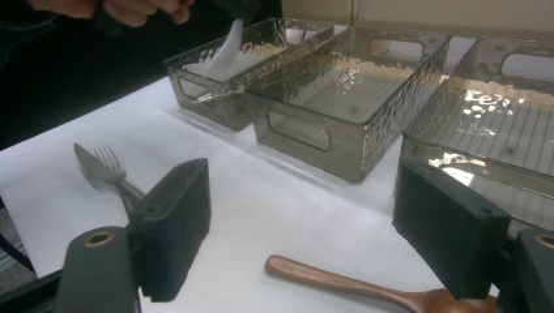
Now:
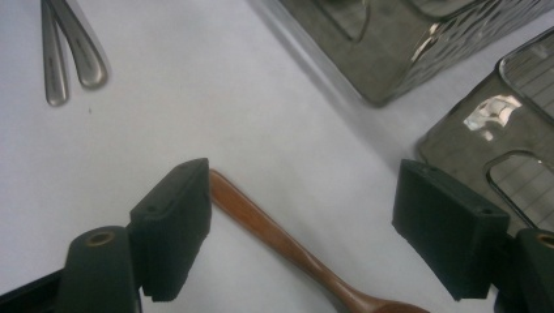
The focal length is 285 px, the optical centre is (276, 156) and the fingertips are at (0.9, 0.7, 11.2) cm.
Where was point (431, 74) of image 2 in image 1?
[380, 153]
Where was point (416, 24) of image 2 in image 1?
[355, 130]
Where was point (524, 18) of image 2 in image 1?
[414, 110]
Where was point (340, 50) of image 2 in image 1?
[321, 159]
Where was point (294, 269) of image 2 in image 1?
[354, 297]
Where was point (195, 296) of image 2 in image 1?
out of view
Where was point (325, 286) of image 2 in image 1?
[382, 299]
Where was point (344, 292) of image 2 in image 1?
[394, 298]
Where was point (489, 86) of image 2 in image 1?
[406, 143]
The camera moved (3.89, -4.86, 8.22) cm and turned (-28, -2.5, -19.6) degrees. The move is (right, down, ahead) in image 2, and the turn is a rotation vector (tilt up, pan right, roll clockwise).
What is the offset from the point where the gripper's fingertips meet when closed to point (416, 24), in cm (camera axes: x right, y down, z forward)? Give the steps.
Match in image 1: (355, 130)
Lens distortion: small, but the point shifts too little to triangulate reliably
Depth ≈ 13.6 cm
Right of the camera = (x − centre x) × depth ÷ focal length = (416 − 276) × 13.6 ÷ 285 = 6.7 cm
Down from the camera = (y − centre y) × depth ÷ focal length = (24 − 156) × 13.6 ÷ 285 = -6.3 cm
From the fingertips = (right, down, depth) − fingertips = (6.7, -6.3, 13.6) − (0.9, 0.7, 11.2) = (5.8, -7.0, 2.4) cm
Would closing now pinch that exact spot? no
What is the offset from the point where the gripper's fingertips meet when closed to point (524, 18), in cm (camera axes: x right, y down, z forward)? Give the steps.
Match in image 1: (414, 110)
Lens distortion: small
Without the rotation = (414, 110) rotated by (28, 2.5, 19.6) degrees = (493, 9)
Parallax in x = 493 − 524 = -31 px
Pixels from centre = 493 − 276 = 217 px
Depth = (focal length × move right − pixels from centre × move ahead) ÷ parallax = (285 × 3.89 − 217 × 8.22) ÷ (-31) = (1108.65 − 1783.74) ÷ (-31) = -675.09 ÷ (-31) = 21.8 cm
Right of the camera ≈ 19.1 cm
Down from the camera ≈ -10.7 cm
From the fingertips = (right, down, depth) − fingertips = (19.1, -10.7, 21.8) − (0.9, 0.7, 11.2) = (18.2, -11.4, 10.6) cm
Would closing now pinch that exact spot? no
